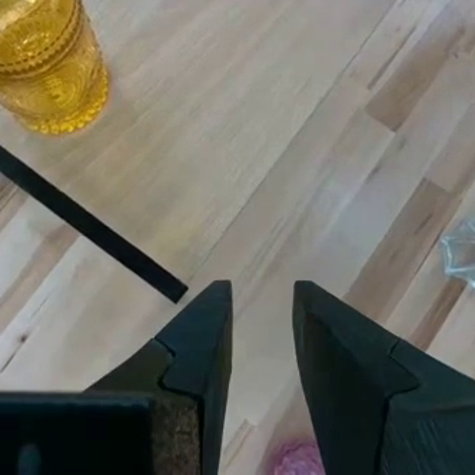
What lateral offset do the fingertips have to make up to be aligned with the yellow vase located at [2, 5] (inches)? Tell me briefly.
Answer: Roughly 3.9 inches to the left for the yellow vase located at [2, 5].
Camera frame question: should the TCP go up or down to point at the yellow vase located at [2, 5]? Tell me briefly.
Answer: Up.
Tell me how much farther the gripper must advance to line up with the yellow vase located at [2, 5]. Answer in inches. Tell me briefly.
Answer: 4.0 inches in the pointing direction.
